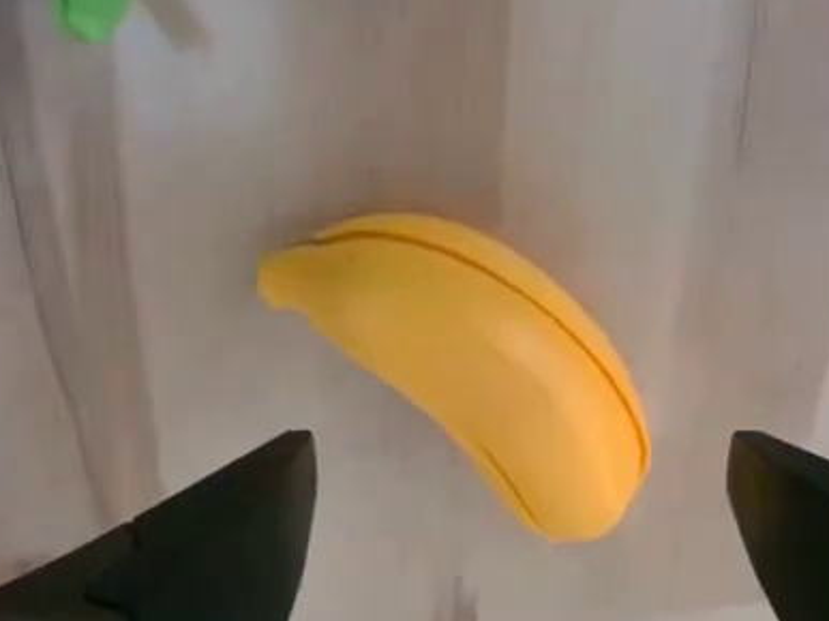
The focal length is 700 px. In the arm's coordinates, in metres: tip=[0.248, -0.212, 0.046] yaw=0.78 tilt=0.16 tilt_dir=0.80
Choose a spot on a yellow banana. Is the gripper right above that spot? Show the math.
Yellow banana: pixel (461, 397)
Going straight down, the gripper lands at: (508, 387)
Error right in the image ≈ -0.009 m
Error up in the image ≈ -0.002 m
Image right, in the arm's axes = (cos(yaw), sin(yaw)) = (cos(0.78), sin(0.78)) = (0.711, 0.703)
Image up, in the arm's axes = (-sin(yaw), cos(yaw)) = (-0.703, 0.711)
Move = error right × image right + error up × image up = -0.009 × (0.711, 0.703) + (-0.002) × (-0.703, 0.711) = (-0.005, -0.008) m
Goal = tip + move = (0.248, -0.212) + (-0.005, -0.008) = (0.243, -0.220) m
Distance to move = √((-0.005)² + (-0.008)²) = 0.009 m
Lined up (within 0.02 m)? 0.009 < 0.02, so yes
